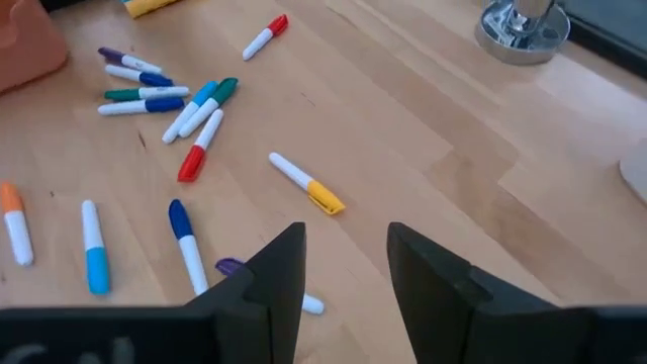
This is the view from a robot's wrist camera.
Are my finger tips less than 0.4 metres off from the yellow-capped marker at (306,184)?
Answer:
yes
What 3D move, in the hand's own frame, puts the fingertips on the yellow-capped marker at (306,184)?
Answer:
left: 0.026 metres, down: 0.049 metres, forward: 0.174 metres
